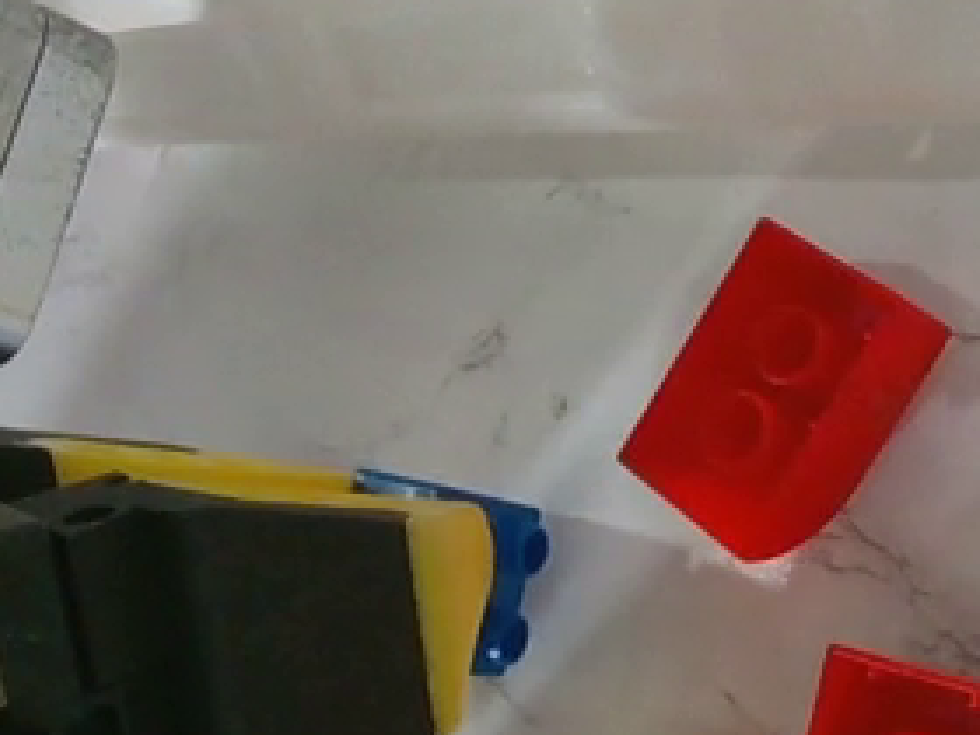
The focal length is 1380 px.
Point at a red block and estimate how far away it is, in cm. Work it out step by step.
Location: (778, 407)
Opposite edges: (704, 527), (859, 272)
Size in the image = √((859 - 704)² + (527 - 272)²) = 298 px
Actual size ≈ 4.7 cm
Depth = focal length · actual size / size in the image = 1380 · 4.7 / 298 = 21.8 cm
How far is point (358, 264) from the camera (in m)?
0.32
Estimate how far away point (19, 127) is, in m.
0.17
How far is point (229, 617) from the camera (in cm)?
17.0
